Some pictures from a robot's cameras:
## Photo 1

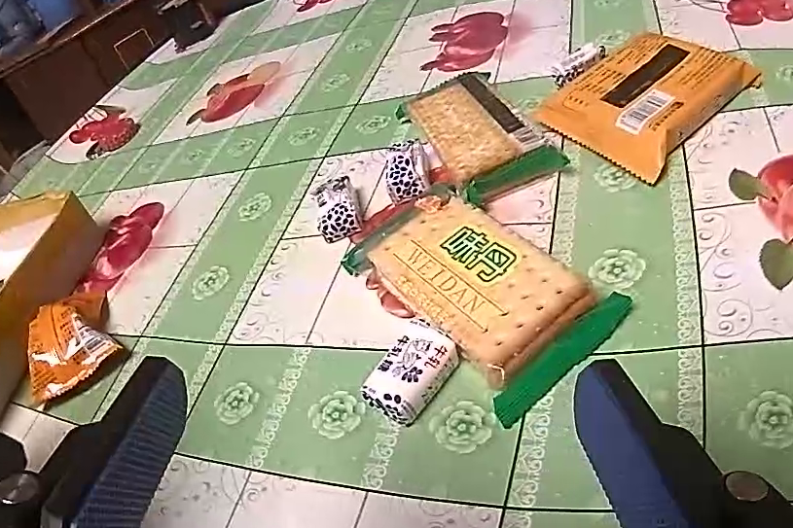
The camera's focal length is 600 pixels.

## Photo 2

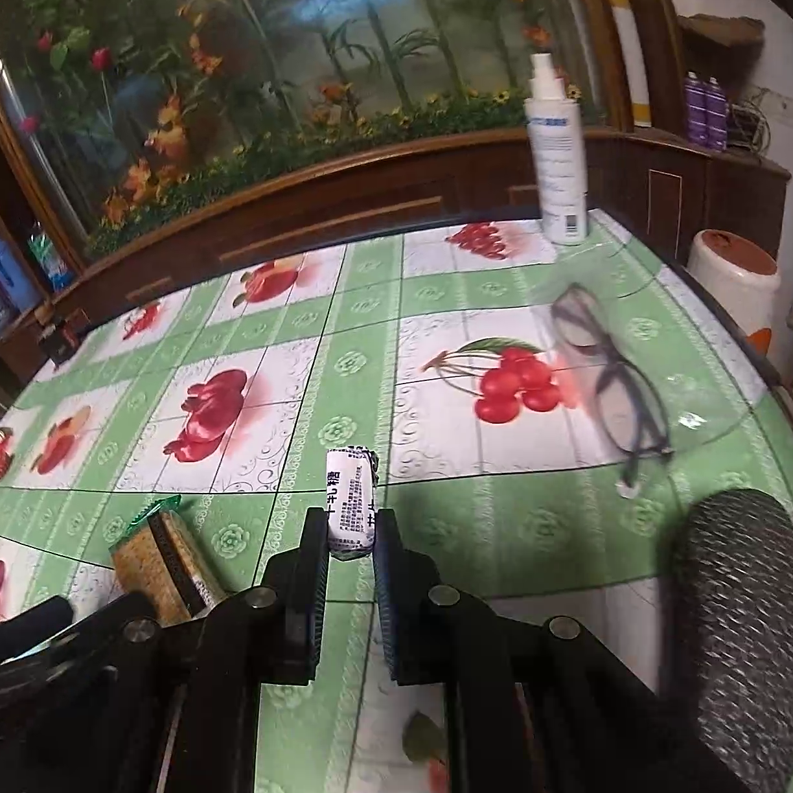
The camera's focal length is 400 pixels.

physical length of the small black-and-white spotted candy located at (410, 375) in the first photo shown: 36 millimeters
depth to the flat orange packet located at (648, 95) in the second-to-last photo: 262 millimeters
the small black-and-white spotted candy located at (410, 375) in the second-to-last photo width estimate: 23 millimeters
